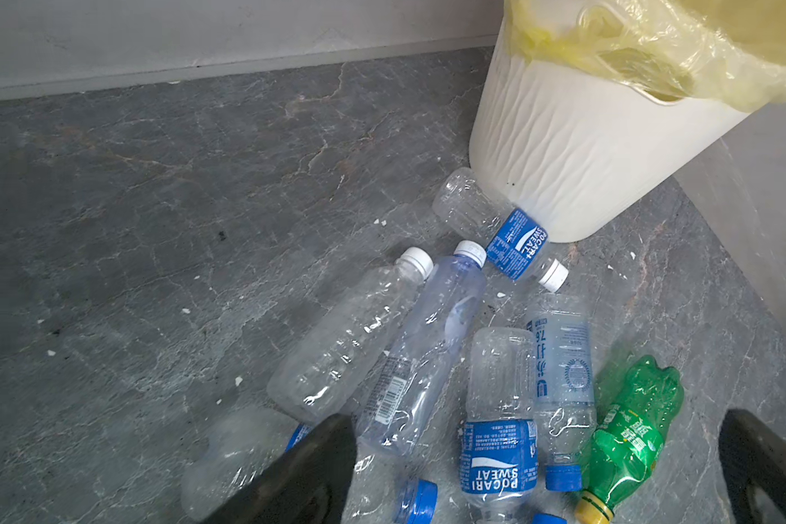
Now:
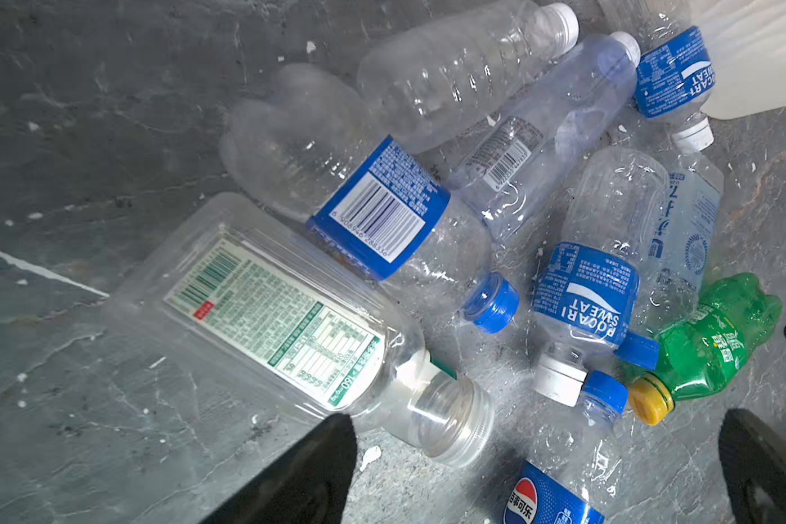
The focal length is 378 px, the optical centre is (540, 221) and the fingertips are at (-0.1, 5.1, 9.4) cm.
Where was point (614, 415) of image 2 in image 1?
out of view
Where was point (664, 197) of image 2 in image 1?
[534, 346]
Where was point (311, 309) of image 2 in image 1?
out of view
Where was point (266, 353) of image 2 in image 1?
out of view
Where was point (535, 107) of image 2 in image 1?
[408, 339]
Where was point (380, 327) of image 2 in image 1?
out of view
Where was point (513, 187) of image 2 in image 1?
[402, 411]
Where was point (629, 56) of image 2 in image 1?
[472, 258]
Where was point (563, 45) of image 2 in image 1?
[422, 275]
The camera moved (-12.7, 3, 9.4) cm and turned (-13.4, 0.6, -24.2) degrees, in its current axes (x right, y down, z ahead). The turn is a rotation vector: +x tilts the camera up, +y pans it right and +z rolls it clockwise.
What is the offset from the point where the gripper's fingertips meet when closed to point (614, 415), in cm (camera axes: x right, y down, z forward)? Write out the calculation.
Match in image 1: out of view, so can't triangulate
Estimated depth ~ 25.8 cm
Right of the camera ~ 5.1 cm
Down from the camera ~ 12.4 cm
Offset = (right, down, depth) - fingertips = (5.1, 12.4, 25.8) - (-0.1, 5.1, 9.4) = (5.2, 7.3, 16.4) cm
Is that point where the fingertips would close? no
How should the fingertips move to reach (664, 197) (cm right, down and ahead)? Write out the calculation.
Match in image 1: (534, 346)
Lens distortion: small
Corrected for the turn = (534, 346) rotated by (13.4, -0.6, 24.2) degrees = (500, 242)
Disparity in x = 500 - 664 = -164 px
Pixels from centre = 500 - 540 = -40 px
Depth = (focal length * move right - pixels from centre * move ahead) / disparity = (378 * (-12.7) - (-40) * 9.4) / (-164) = (-4800.6 - (-376)) / (-164) = -4424.6 / (-164) = 27.0 cm
Right of the camera = (x - centre x) * depth / focal length = (664 - 540) * 27.0 / 378 = 8.9 cm
Down from the camera = (y - centre y) * depth / focal length = (197 - 221) * 27.0 / 378 = -1.7 cm
Offset = (right, down, depth) - fingertips = (8.9, -1.7, 27.0) - (-0.1, 5.1, 9.4) = (9.0, -6.8, 17.6) cm
Is that point where the fingertips would close? no
